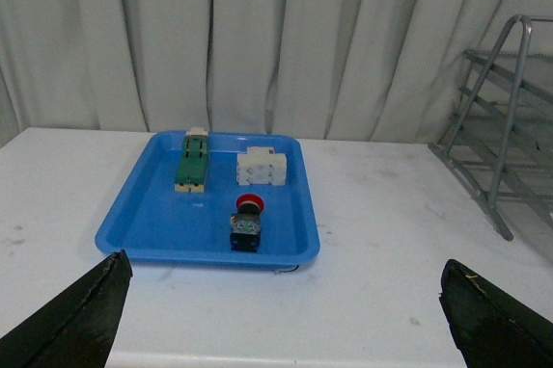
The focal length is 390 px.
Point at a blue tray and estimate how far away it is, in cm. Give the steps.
Pixel: (158, 217)
Edges: (120, 192), (311, 205)
Size in pixels = √((311 - 120)² + (205 - 192)²) = 191 px
Real size ≈ 25.9 cm
Distance from the camera = focal length × real size / size in pixels = 390 × 25.9 / 191 = 52.9 cm
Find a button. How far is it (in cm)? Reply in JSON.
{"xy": [247, 222], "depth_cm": 47.6}
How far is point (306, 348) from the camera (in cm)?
36.5
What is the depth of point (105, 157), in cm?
67.4
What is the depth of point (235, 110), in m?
0.716
